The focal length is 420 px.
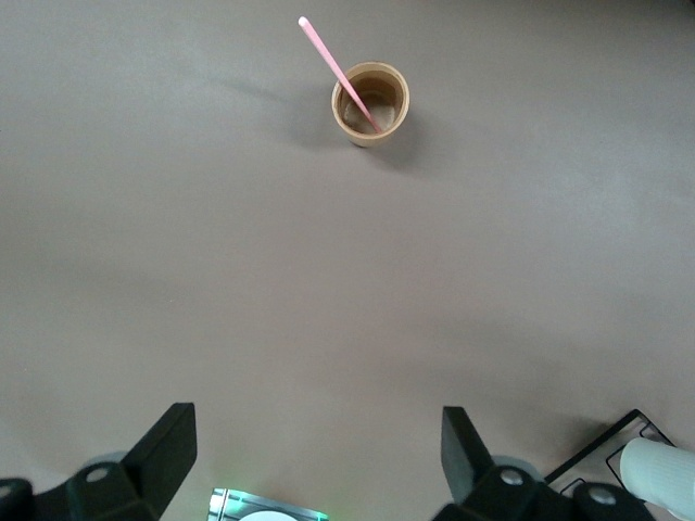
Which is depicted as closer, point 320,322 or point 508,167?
point 508,167

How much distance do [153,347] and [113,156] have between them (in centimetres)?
28.6

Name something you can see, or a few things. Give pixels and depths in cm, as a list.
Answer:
- chopstick (339, 74): 42.2 cm

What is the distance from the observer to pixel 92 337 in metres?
0.637

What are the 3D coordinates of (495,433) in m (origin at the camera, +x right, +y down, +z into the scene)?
(0.227, 0.268, 0.652)

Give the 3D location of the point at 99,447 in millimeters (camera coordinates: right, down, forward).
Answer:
(-407, 301, 675)

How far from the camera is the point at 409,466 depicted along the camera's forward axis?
66.7 centimetres

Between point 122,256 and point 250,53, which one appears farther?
point 122,256

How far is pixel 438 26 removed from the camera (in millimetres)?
542

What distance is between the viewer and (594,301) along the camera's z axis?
0.608 meters

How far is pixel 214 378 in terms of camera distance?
2.119ft

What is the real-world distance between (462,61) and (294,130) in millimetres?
239

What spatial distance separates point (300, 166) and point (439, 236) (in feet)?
0.713

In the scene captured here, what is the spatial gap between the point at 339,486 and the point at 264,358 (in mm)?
249

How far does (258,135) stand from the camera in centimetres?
57.4

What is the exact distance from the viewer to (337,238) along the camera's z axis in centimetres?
59.9

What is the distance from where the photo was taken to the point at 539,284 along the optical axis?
1.985ft

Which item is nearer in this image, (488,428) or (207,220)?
(207,220)
